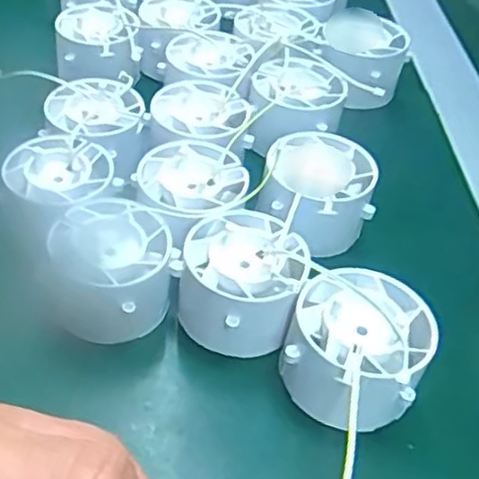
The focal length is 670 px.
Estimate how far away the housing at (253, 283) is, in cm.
27.2
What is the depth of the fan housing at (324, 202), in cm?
31.1
